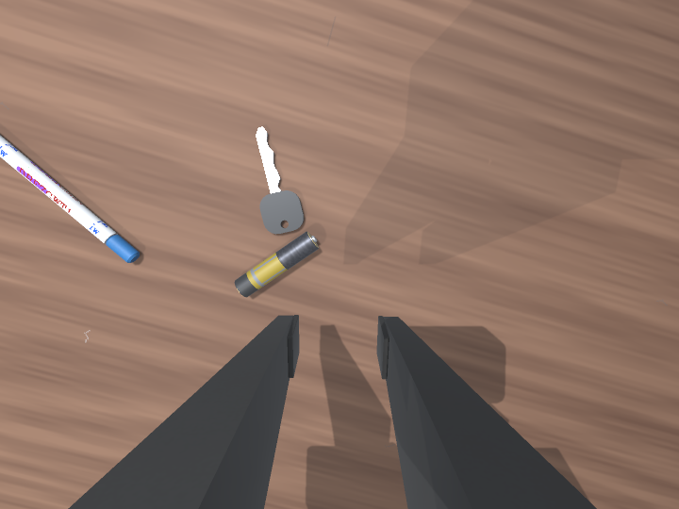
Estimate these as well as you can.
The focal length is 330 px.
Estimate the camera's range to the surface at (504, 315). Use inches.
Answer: 6.8 inches
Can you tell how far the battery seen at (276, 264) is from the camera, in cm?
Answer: 15.7 centimeters
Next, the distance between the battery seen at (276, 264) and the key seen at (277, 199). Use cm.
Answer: 3.2 centimeters
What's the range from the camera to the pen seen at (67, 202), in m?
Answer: 0.155 meters
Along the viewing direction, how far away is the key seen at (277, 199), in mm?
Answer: 160 millimeters
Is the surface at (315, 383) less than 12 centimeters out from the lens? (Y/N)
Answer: N
